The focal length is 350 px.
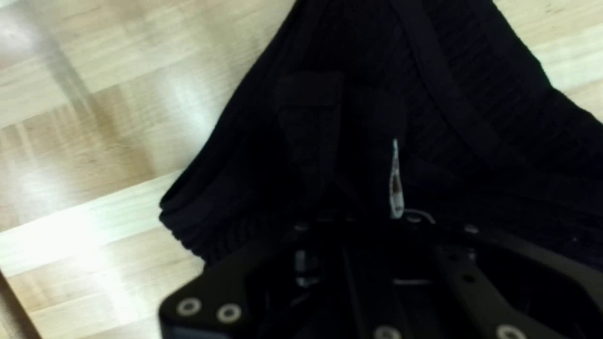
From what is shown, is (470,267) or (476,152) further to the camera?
(476,152)

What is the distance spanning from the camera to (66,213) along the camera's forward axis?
0.198 meters

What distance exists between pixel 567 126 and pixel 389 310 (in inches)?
6.33

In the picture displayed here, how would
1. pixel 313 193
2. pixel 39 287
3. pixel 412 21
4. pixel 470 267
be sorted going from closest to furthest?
pixel 470 267
pixel 313 193
pixel 412 21
pixel 39 287

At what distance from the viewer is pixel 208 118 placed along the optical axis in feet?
0.604

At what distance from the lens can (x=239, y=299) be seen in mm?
85

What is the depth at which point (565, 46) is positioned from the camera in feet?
0.578

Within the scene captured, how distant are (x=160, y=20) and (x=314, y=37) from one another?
0.077 m

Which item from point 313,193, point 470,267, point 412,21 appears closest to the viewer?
point 470,267

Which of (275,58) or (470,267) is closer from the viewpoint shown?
(470,267)

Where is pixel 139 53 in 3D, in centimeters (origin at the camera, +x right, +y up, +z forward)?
(-8.3, 5.9, 17.6)

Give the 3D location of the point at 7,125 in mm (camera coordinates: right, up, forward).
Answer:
(-158, 24, 186)

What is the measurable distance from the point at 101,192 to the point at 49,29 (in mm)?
87

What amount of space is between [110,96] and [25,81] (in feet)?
0.144

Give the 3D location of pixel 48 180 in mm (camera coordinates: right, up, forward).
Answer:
(-142, -5, 193)

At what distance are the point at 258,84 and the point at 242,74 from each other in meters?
0.012

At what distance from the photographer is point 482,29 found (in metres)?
0.170

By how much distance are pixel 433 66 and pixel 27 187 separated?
22.9 centimetres

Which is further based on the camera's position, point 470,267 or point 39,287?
point 39,287

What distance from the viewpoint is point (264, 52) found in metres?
0.172

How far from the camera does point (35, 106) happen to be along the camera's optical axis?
18.3cm

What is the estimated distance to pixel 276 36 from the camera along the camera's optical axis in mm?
171

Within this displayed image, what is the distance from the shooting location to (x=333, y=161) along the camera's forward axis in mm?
135
